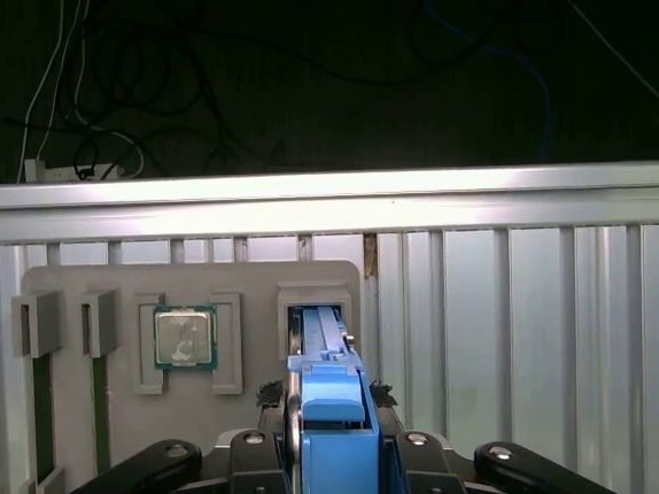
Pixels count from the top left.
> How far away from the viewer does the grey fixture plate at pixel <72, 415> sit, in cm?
27.6 cm
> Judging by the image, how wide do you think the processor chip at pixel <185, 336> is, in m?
0.036 m
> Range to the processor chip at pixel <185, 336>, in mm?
262 mm
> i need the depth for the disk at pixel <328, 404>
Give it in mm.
118 mm
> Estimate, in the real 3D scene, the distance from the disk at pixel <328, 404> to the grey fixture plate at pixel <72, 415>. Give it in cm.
22.5 cm
